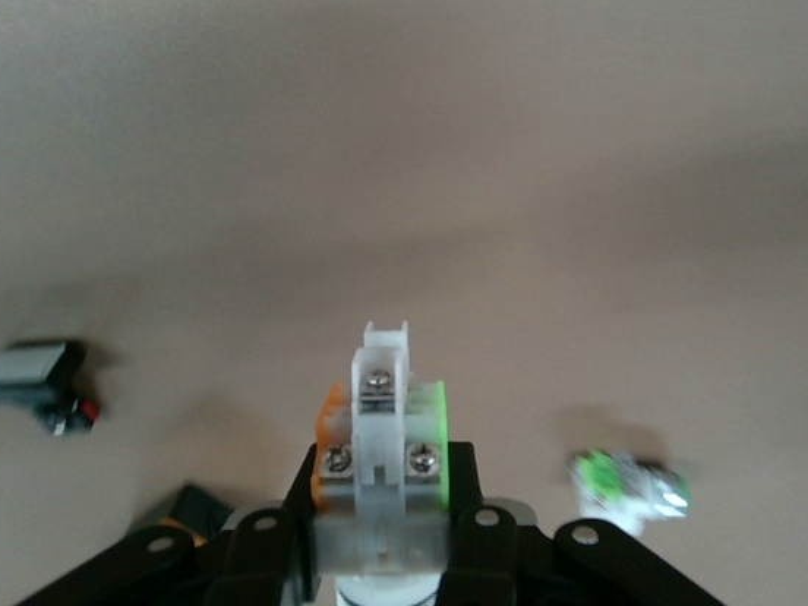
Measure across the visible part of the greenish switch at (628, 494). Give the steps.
Actual span ≈ 6.9 cm
Opposite edges: (573, 480), (688, 509)
Apparent span = √((688 - 573)² + (509 - 480)²) = 119 px
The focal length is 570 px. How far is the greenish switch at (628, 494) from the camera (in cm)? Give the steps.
Depth = focal length · actual span / apparent span = 570 · 6.9 / 119 = 33.1 cm
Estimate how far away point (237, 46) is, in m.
0.245
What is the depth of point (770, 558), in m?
0.405
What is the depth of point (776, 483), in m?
0.367
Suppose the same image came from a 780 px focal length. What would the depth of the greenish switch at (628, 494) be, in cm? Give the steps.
Depth = focal length · actual span / apparent span = 780 · 6.9 / 119 = 45.2 cm
